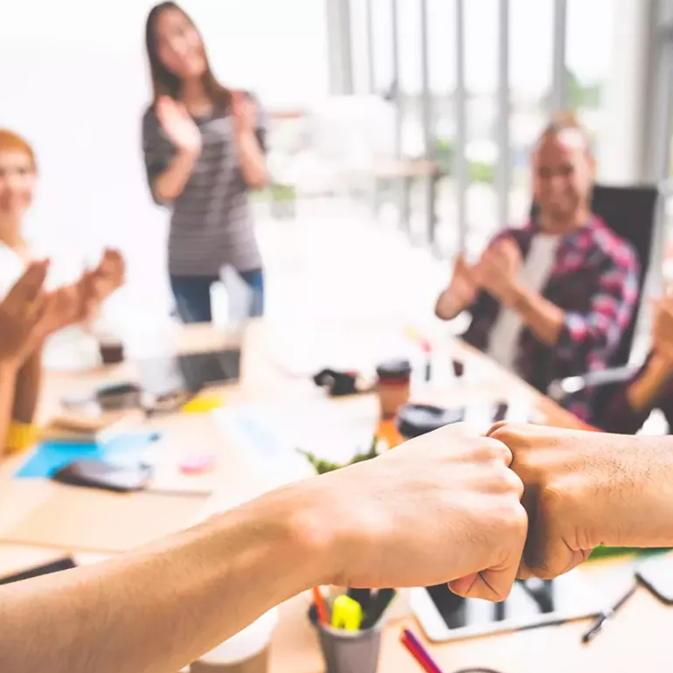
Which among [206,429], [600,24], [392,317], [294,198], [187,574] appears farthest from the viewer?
[294,198]

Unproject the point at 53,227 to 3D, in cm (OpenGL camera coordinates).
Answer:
(-180, 69, -479)

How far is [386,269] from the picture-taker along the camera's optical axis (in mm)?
5603

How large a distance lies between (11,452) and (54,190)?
377 centimetres

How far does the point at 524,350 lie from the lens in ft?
7.11

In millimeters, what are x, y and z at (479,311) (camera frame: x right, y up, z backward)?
(447, 78, -2359)

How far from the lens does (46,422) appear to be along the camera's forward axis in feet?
5.29

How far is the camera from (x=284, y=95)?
20.2ft

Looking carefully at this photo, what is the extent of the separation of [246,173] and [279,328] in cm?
76

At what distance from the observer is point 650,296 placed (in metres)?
1.74

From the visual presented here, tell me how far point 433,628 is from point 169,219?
2270mm

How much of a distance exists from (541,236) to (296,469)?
4.13ft

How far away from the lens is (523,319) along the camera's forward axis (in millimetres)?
2112

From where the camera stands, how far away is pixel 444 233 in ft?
18.0

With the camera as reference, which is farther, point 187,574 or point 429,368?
point 429,368

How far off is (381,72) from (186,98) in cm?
402

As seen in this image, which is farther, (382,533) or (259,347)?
(259,347)

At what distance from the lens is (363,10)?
661 centimetres

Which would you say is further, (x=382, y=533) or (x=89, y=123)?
(x=89, y=123)

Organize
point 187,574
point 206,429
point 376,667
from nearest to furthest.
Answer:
point 187,574 → point 376,667 → point 206,429

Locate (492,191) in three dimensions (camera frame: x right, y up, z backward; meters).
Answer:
(0.93, 0.86, -4.49)

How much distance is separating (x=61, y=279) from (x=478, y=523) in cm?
175

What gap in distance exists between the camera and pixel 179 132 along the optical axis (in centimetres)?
271
